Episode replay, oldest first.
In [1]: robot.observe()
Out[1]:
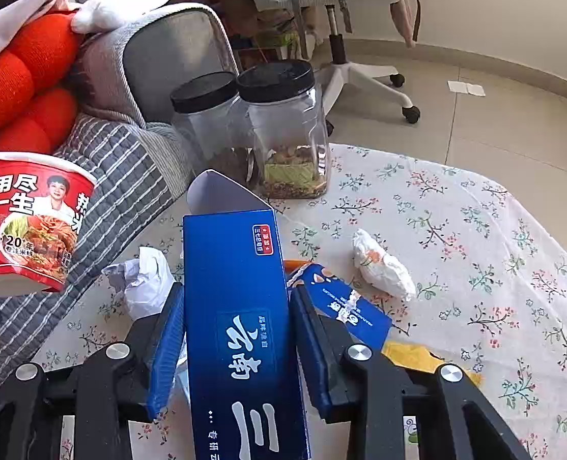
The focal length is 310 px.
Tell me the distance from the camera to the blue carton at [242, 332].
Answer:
Around 100 mm
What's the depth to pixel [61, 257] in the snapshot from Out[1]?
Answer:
Around 155 mm
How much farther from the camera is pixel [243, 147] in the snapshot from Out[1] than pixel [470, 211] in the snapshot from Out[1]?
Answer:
Around 57 mm
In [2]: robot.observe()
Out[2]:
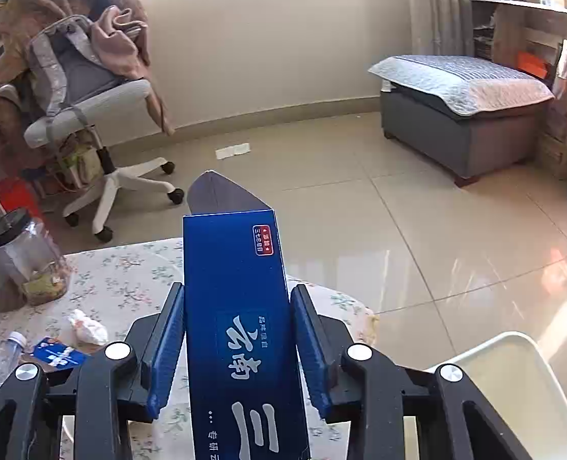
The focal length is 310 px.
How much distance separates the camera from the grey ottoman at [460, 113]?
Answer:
Around 793 mm
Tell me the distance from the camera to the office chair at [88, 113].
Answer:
Around 782 mm
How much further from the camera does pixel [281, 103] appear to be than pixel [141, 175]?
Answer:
Around 331 mm
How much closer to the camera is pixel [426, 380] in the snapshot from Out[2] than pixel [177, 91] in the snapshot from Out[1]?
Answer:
305 mm
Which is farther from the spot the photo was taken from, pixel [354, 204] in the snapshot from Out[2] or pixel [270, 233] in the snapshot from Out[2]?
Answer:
Pixel [354, 204] in the snapshot from Out[2]
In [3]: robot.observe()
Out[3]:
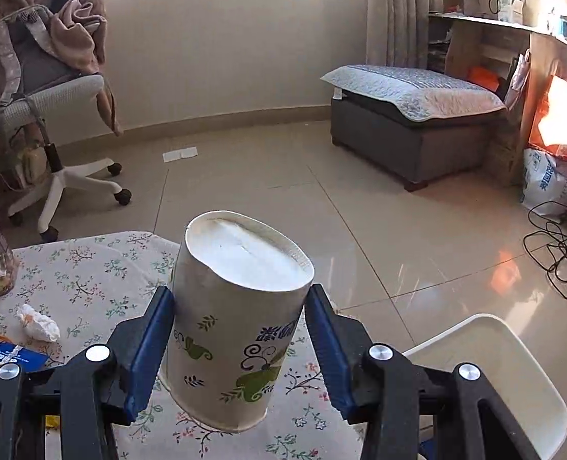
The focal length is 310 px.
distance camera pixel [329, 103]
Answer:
Around 1758 mm
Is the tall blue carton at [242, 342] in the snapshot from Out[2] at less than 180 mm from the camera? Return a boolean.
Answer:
True
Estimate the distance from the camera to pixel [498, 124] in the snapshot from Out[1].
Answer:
Around 894 mm
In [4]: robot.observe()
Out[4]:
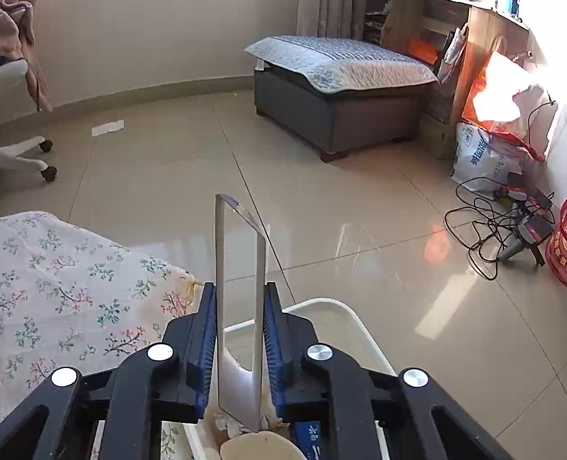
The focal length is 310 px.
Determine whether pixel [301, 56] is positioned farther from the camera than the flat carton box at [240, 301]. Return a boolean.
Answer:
True
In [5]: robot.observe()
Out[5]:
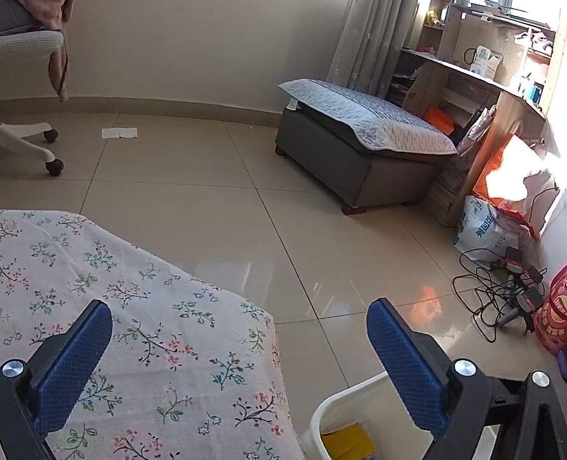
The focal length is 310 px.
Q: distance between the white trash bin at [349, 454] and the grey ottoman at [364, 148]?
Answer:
Around 894 mm
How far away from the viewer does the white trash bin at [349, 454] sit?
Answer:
Around 367 mm
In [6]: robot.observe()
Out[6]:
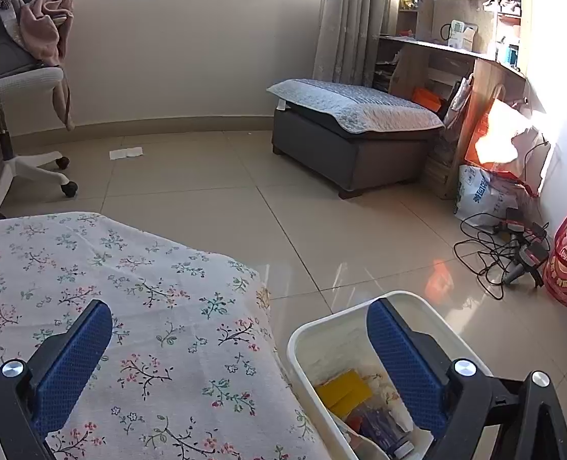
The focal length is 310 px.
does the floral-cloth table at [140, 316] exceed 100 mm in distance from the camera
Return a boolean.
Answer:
True
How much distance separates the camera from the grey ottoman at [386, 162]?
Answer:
Around 1224 mm
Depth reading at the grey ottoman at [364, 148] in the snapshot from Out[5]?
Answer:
Around 1013 mm
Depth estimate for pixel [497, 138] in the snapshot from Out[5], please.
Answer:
Around 1090 mm
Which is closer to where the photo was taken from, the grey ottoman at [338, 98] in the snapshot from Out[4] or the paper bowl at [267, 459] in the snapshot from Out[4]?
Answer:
The paper bowl
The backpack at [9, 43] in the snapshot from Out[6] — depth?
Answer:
Around 607 mm
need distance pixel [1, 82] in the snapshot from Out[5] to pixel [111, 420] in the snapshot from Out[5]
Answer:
Around 1885 mm
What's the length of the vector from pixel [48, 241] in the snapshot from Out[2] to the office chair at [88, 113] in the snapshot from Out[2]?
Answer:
Around 538 mm
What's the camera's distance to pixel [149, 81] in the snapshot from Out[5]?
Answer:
Around 1421 mm
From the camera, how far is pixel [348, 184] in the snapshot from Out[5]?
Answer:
Around 1124 mm
